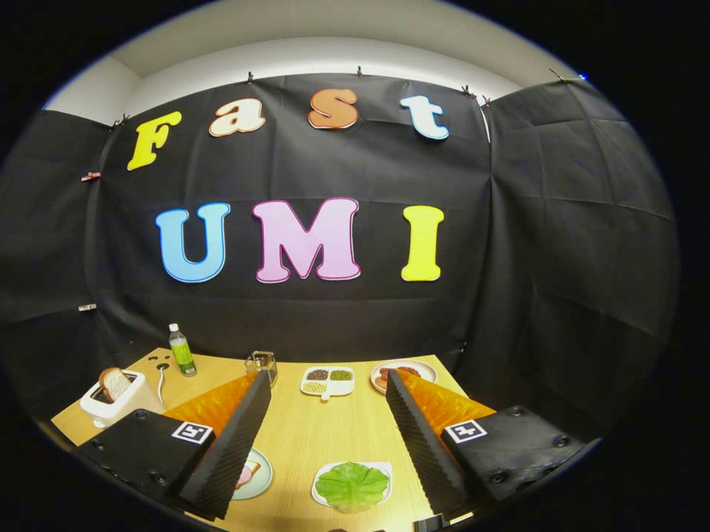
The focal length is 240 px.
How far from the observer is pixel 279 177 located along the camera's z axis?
76.3 centimetres

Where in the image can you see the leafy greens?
(353, 484)

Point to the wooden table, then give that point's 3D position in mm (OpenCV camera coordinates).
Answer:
(312, 436), at (-85, 438, 409)

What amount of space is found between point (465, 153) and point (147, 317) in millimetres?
1597

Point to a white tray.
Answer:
(317, 490)

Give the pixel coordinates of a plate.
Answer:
[259, 476]

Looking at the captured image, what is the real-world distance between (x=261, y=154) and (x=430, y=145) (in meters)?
0.647

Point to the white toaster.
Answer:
(118, 403)

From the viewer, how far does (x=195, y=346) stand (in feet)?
2.572

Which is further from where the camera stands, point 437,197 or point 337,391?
point 437,197

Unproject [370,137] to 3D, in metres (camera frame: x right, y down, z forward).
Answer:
(0.068, -0.556, 0.792)

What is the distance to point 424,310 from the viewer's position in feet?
2.893

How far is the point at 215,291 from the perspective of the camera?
2.549 feet

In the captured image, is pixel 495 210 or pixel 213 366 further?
pixel 495 210

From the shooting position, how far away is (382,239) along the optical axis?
0.832 metres

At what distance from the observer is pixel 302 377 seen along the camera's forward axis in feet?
2.255

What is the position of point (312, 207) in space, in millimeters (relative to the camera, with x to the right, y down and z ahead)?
(-140, -228, 787)

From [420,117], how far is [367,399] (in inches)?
46.46

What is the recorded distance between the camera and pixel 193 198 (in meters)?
0.736

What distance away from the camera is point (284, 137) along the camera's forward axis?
2.450ft

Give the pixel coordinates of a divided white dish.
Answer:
(328,381)

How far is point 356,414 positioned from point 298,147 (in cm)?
97.6
